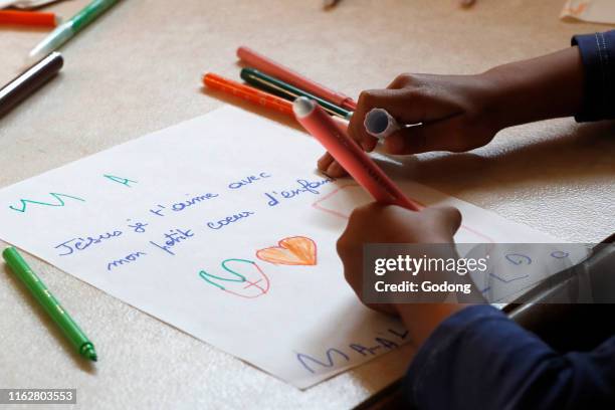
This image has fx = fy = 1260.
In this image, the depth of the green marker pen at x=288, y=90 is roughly 121.2 centimetres.
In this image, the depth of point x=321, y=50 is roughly 132.3 centimetres.
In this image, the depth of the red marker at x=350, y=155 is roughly 90.5 centimetres.
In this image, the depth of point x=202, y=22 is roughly 141.6 centimetres.
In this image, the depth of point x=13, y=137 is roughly 117.2 centimetres.
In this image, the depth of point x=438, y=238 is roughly 92.4 centimetres.
